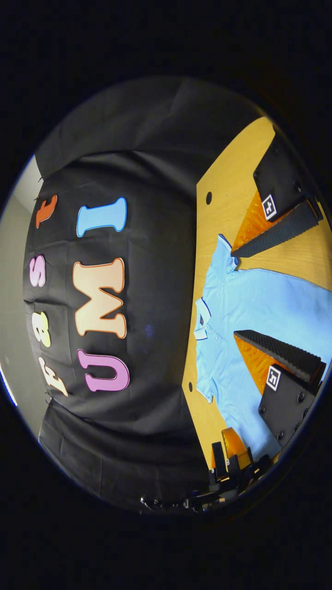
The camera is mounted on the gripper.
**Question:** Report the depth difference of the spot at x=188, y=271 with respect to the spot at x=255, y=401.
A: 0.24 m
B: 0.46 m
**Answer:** B

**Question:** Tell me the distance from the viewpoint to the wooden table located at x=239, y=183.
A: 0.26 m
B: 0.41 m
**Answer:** A

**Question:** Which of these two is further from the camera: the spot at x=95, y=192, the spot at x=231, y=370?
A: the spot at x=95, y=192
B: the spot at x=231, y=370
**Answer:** A

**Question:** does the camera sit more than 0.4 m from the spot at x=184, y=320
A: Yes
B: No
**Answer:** A

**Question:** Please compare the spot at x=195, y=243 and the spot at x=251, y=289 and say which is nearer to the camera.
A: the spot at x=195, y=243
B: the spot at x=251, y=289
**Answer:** B

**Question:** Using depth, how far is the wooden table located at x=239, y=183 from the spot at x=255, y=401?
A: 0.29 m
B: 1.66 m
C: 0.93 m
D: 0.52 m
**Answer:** D

